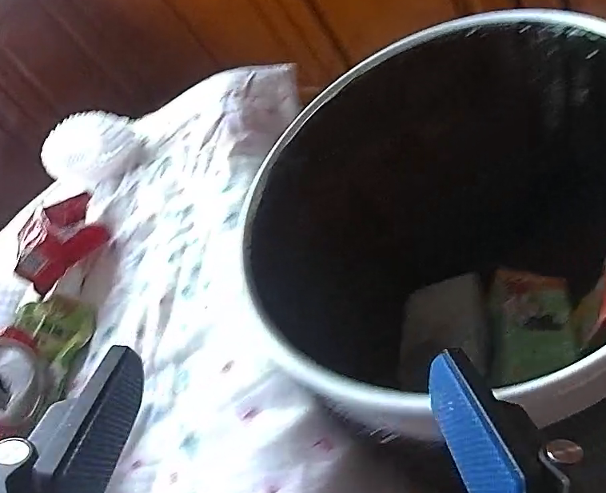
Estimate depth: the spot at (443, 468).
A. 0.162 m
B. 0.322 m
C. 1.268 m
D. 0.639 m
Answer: A
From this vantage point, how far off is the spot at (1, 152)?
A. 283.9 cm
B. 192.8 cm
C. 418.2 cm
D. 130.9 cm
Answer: D
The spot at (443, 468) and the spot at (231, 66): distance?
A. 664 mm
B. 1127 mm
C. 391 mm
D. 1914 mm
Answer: B
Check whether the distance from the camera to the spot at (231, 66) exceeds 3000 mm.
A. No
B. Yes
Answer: A
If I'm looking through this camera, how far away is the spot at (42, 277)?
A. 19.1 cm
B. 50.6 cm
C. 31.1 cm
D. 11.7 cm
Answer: C
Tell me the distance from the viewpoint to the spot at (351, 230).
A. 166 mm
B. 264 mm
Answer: B
